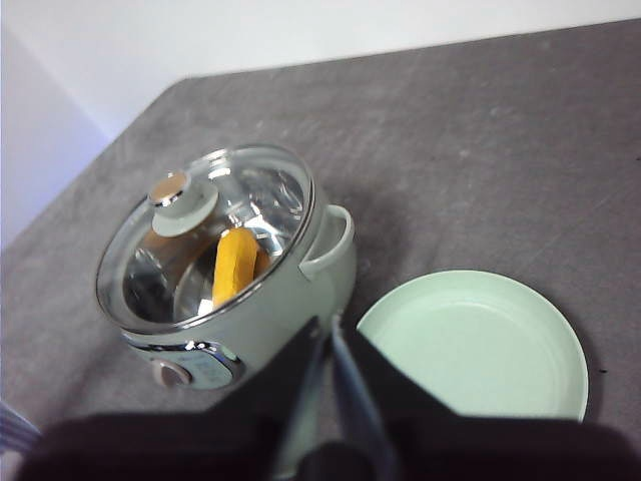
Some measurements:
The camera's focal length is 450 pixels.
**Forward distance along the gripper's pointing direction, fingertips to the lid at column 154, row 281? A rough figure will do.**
Approximately 0.33 m.

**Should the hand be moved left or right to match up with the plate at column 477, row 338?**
Right.

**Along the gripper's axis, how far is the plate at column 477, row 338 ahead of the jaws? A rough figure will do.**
Approximately 0.24 m.

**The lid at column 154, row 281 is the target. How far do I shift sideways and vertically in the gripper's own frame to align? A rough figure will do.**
Left by 0.19 m, then down by 0.14 m.

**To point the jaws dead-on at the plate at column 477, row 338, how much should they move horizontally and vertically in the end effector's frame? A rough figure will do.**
Right by 0.13 m, then down by 0.16 m.

